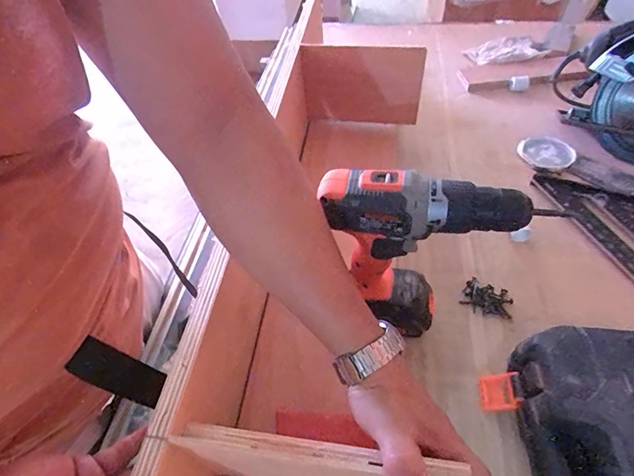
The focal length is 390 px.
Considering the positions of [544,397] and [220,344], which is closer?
[544,397]

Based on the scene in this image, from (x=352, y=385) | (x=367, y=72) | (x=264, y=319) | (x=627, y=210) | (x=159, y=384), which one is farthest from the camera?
(x=367, y=72)

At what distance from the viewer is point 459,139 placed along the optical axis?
74.8 cm

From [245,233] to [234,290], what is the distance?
219 mm

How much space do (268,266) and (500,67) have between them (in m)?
0.790

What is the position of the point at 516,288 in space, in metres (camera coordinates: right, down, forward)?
(0.272, 0.069, 0.527)

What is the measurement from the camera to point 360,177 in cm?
35.5

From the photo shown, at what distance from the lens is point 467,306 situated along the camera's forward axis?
525mm

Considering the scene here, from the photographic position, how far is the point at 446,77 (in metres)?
0.925

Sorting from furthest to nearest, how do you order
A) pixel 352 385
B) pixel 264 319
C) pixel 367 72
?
pixel 367 72, pixel 264 319, pixel 352 385

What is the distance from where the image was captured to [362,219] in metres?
0.361

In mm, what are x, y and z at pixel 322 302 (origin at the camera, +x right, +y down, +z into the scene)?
(5, 53, 316)

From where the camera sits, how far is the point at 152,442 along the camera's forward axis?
285 millimetres

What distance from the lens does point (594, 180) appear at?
620mm

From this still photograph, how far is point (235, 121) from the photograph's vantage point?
0.925 ft

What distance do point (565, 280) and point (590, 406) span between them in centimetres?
21.7

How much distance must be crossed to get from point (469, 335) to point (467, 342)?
10 mm

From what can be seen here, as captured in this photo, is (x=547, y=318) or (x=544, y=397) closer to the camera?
(x=544, y=397)

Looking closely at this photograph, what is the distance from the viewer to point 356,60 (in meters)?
0.699

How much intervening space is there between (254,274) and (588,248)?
49.0 centimetres

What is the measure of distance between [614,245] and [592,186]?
12.0 centimetres

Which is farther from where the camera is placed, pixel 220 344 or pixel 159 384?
pixel 220 344

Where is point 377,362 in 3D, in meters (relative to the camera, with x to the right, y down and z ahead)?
(0.050, 0.101, 0.315)
